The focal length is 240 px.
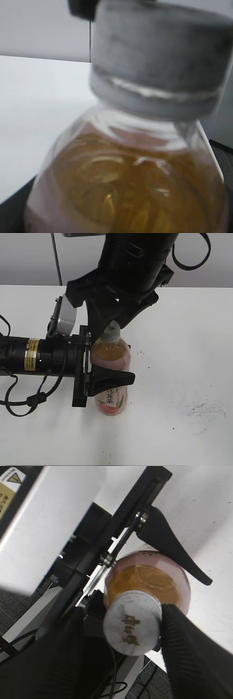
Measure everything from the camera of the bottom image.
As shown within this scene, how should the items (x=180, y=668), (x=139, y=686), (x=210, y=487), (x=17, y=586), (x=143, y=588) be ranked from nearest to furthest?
(x=180, y=668) < (x=17, y=586) < (x=143, y=588) < (x=210, y=487) < (x=139, y=686)

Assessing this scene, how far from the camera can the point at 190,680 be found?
0.247 feet

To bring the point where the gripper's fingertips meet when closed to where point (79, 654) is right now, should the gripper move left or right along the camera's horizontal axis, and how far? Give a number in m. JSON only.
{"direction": "left", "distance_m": 0.020}

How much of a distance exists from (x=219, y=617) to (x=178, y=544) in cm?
19.3

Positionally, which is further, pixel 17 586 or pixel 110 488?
pixel 110 488

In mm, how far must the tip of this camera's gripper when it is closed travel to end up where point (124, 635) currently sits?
6

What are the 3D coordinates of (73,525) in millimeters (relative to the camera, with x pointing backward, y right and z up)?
(-102, -19, 24)

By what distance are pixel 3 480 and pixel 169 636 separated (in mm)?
143

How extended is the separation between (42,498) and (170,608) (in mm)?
73

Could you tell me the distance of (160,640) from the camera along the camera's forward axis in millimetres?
120

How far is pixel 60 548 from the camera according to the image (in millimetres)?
105

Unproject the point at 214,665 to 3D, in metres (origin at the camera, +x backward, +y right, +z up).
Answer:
(-0.070, 0.028, -0.024)

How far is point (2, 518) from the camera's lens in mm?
99

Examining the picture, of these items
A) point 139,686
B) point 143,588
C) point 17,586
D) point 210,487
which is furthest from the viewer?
point 139,686

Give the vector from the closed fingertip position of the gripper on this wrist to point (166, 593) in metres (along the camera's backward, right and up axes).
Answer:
(-0.033, 0.029, 0.014)

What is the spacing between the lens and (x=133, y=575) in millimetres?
158

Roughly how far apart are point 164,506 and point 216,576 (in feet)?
0.379

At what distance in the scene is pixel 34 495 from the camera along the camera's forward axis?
0.307ft

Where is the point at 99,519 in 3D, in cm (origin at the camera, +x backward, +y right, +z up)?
(-16.2, -1.2, 4.3)

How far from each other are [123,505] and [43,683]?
13.1 centimetres

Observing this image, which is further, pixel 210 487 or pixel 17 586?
pixel 210 487

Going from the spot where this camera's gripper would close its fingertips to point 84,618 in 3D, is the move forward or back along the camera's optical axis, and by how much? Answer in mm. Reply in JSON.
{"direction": "forward", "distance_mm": 59}

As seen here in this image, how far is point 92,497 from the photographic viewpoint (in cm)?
9.9

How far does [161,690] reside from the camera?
43.61 inches

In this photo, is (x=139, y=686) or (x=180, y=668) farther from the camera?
(x=139, y=686)

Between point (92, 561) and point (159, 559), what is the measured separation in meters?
0.048

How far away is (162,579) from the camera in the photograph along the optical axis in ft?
0.509
